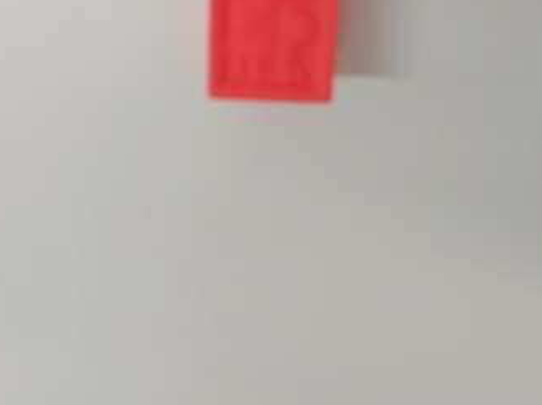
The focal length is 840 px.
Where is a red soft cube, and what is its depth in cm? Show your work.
Position in the image: (273, 9)
Opposite edges: (211, 28), (336, 33)
Apparent span = √((336 − 211)² + (33 − 28)²) = 125 px
Real span ≈ 5.2 cm
Depth = focal length × real span ÷ apparent span = 840 × 5.2 ÷ 125 = 34.9 cm
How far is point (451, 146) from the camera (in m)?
0.419
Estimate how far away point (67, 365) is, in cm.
45.4
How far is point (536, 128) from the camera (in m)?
0.416
